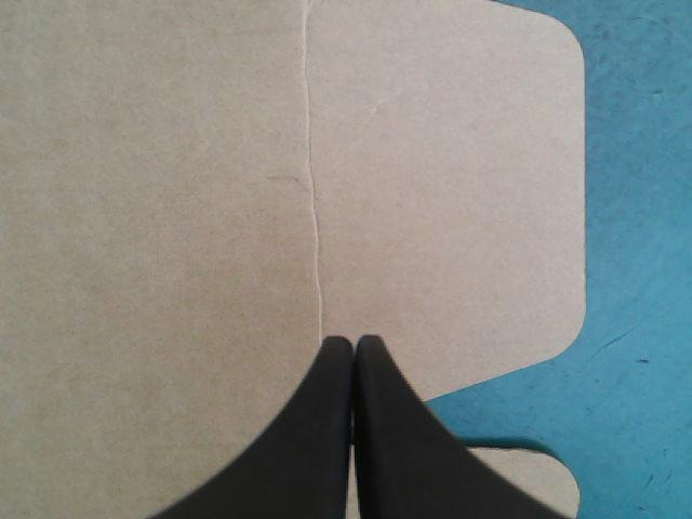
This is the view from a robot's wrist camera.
The real-world distance between pixel (193, 193) and pixel (58, 119) is approximately 57 mm.
Straight-line distance, pixel (402, 429) to pixel (57, 125): 182 mm.
In camera coordinates, pixel (338, 303) has a depth of 205 mm.
The segment joining pixel (338, 303) and pixel (290, 292) has a length of 19 mm.
In camera coordinates, pixel (31, 503) has a depth of 219 mm.
